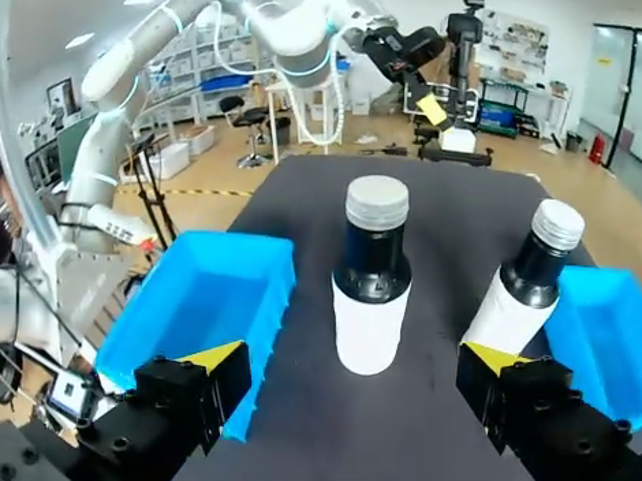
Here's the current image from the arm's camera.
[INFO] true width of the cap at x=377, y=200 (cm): 3.7
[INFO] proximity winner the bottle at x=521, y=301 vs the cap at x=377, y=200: cap
